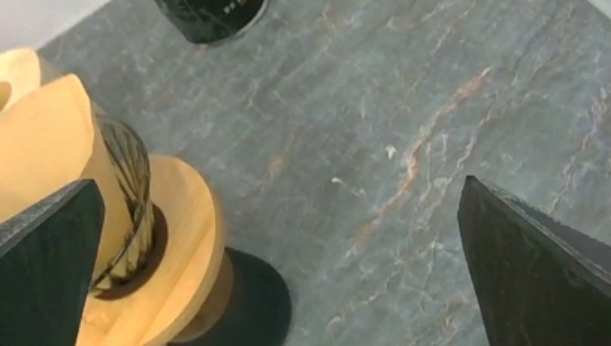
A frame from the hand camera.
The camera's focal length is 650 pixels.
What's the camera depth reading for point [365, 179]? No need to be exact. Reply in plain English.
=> Point [365, 179] has a depth from the camera of 494 millimeters.
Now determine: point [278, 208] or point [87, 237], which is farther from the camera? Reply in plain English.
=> As for point [278, 208] and point [87, 237], the farther away is point [278, 208].
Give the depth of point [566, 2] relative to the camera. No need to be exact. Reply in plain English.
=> Point [566, 2] sits 495 millimeters from the camera.
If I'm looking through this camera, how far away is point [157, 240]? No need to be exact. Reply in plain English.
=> Point [157, 240] lies at roughly 358 millimeters from the camera.
